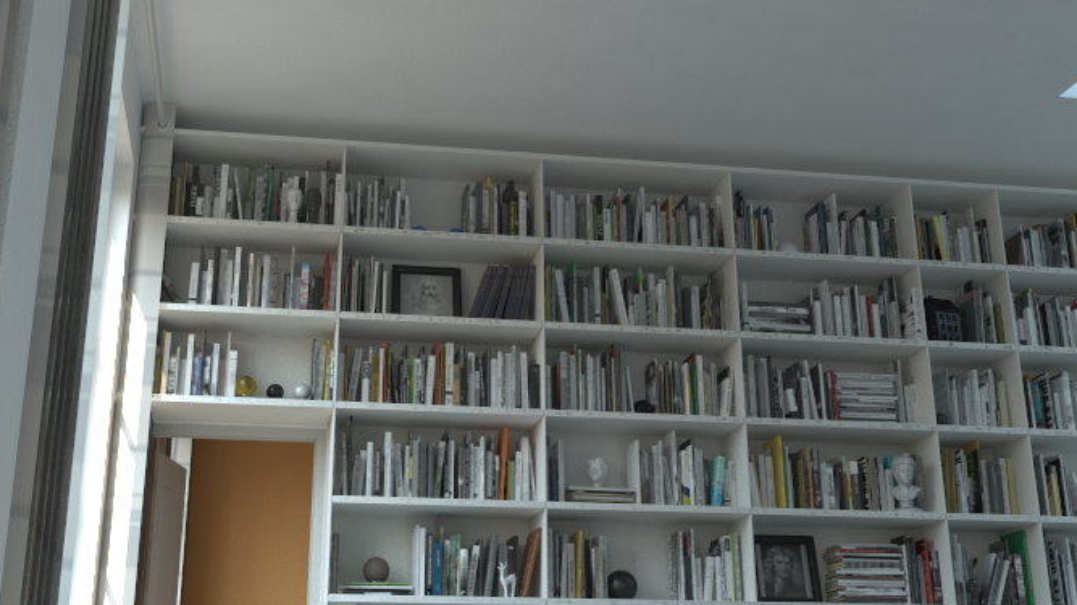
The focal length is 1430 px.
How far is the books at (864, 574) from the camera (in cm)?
594.8
